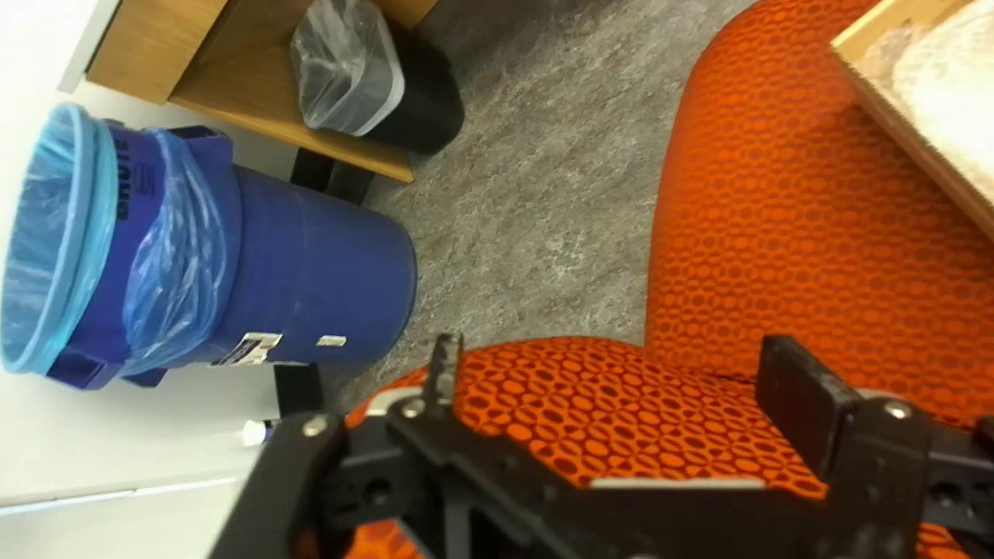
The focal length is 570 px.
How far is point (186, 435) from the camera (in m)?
1.58
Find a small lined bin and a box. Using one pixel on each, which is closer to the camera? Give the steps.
Small lined bin: pixel (418, 96), depth: about 144.5 cm
Box: pixel (912, 136), depth: about 42.6 cm
Depths: 42.6 < 144.5
Closer: box
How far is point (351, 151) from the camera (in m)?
1.54
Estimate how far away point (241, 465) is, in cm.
166.7
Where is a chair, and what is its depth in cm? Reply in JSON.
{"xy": [745, 255], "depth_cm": 52.9}
